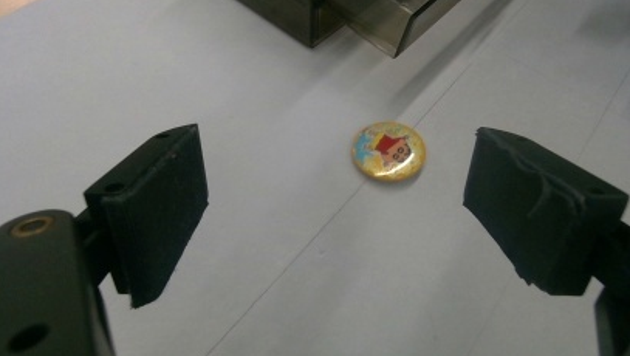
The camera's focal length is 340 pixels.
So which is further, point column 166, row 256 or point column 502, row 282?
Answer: Point column 502, row 282
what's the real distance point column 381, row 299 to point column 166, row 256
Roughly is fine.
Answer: 120 millimeters
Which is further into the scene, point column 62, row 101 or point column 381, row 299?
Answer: Point column 62, row 101
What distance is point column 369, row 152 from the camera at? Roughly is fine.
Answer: 202 millimeters
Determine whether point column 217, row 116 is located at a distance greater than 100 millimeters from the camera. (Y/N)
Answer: Y
